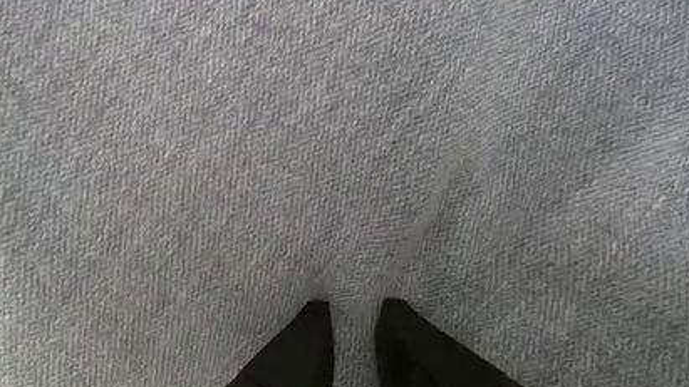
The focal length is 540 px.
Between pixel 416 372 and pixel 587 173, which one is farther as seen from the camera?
pixel 587 173

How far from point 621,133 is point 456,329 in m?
0.045

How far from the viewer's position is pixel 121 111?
3.85 inches

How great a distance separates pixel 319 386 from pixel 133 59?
0.067 metres

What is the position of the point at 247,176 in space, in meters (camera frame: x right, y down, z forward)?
(-0.018, -0.003, 0.100)

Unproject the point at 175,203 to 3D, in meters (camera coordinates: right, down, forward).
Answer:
(-0.032, 0.002, 0.099)

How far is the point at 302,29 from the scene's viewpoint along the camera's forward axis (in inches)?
3.90

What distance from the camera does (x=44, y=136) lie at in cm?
9.7

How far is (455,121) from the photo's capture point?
10.1 centimetres

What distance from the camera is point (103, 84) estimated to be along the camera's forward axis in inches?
3.84

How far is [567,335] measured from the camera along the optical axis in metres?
0.100

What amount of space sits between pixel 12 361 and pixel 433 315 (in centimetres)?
8.2

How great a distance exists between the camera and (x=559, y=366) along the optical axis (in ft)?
0.330

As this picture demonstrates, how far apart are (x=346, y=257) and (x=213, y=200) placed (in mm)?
27

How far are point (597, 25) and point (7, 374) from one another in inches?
4.95

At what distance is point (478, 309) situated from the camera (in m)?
0.102

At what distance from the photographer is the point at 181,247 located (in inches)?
3.92

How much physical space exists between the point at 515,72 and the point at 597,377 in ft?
0.187

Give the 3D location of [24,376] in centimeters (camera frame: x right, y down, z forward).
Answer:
(-6.3, 3.6, 9.7)
